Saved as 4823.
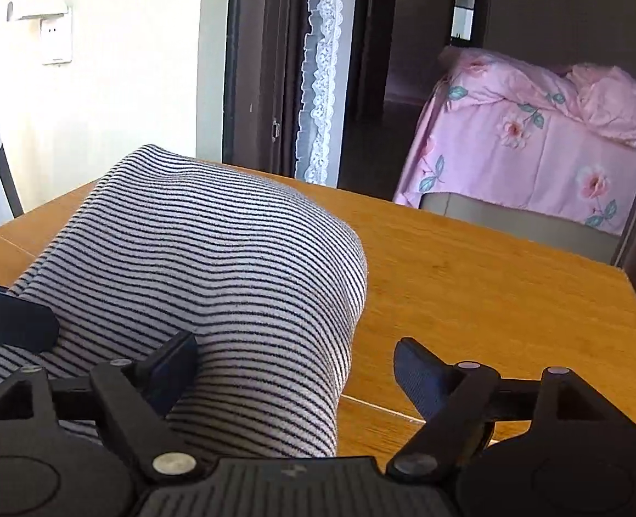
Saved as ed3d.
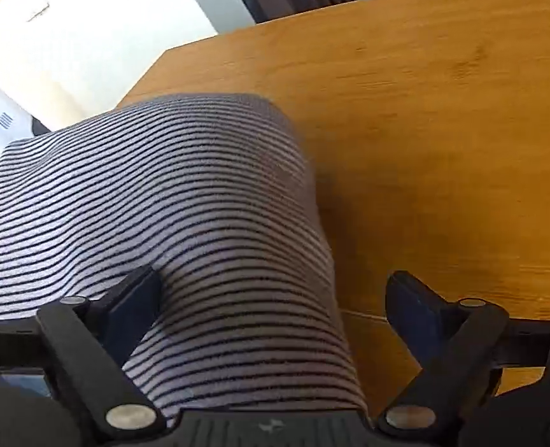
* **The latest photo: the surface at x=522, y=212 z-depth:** 17.4 cm
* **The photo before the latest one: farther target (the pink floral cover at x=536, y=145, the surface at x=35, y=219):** The pink floral cover at x=536, y=145
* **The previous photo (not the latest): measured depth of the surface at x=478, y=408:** 7.9 cm
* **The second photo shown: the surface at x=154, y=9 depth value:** 62.5 cm
